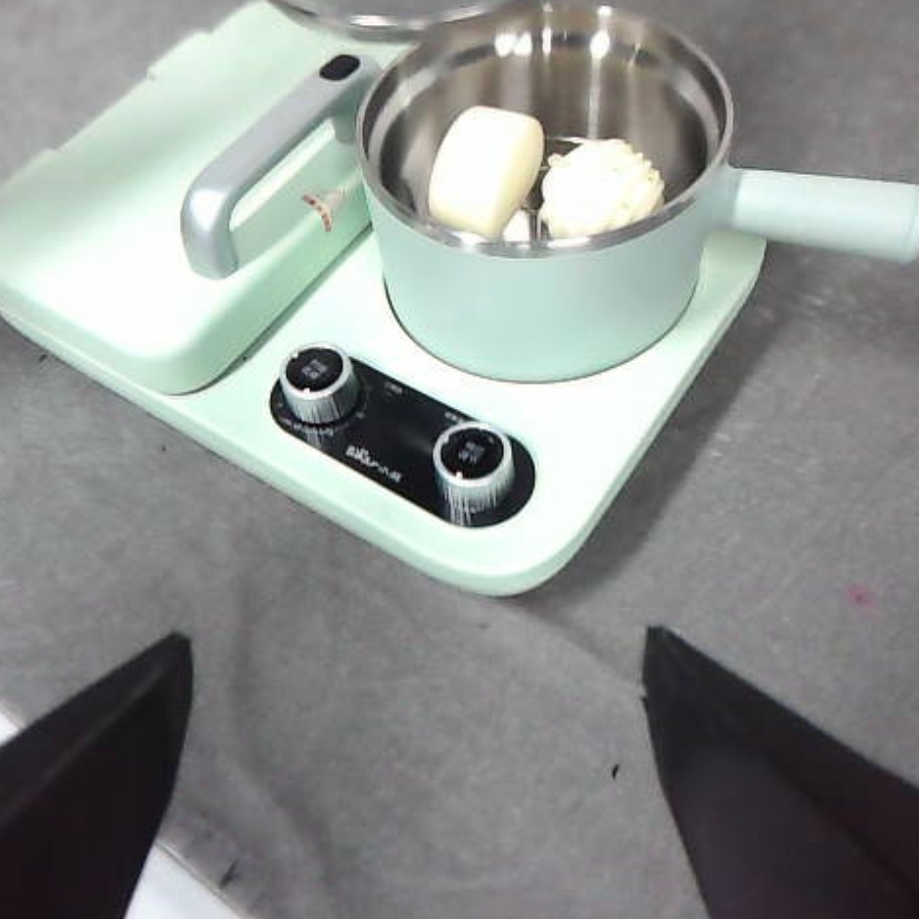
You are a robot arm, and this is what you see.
[request] Please say distance from gripper finger tip until the smooth bun located at (481, 171). (in m) Just the number.
[reply] 0.31
[request] As the gripper's camera sees it, which way, up or down, to aim at the ribbed bun located at (604, 187)?
[reply] up
[request] For alignment with the flat griddle lid, would you move the gripper left or right?
[reply] left
[request] L/R offset to the ribbed bun located at (604, 187) from the tips? (in m) Just the number. Positive means right.
[reply] 0.08
[request] Forward gap along the approach axis between gripper tips and the flat griddle lid? (in m) Just the number.
[reply] 0.34
